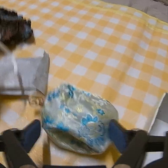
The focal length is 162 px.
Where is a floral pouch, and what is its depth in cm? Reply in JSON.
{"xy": [80, 125], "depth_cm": 12.7}
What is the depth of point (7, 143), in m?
0.073
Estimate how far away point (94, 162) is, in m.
0.162
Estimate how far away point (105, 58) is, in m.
0.263
